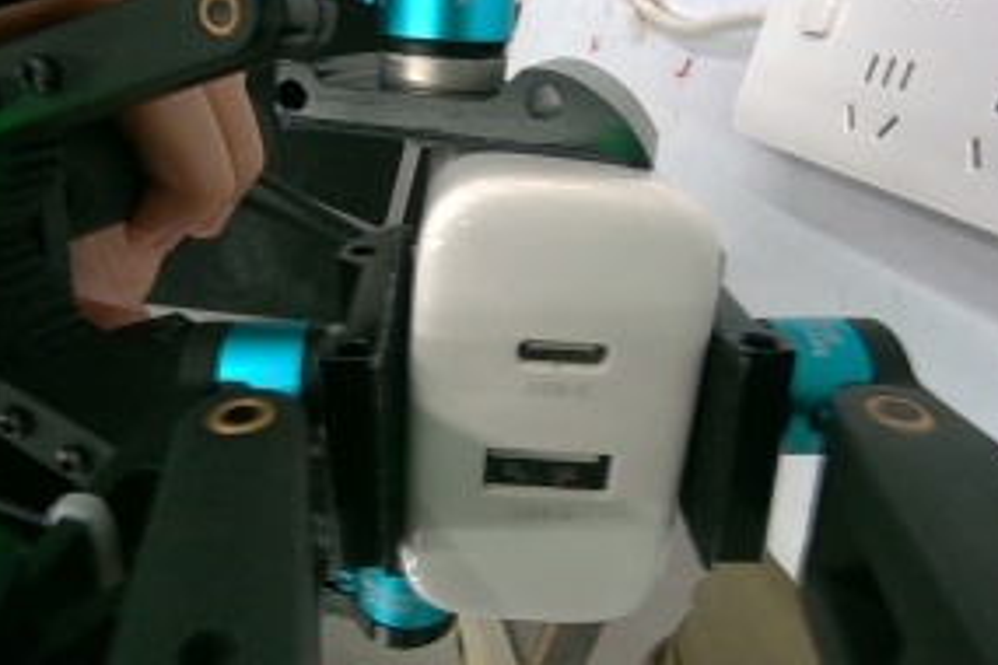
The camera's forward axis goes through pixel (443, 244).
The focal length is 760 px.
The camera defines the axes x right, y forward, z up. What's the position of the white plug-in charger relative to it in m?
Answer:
(0.010, 0.061, -0.001)
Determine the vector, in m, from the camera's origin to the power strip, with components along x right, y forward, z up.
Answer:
(0.131, 0.189, 0.044)
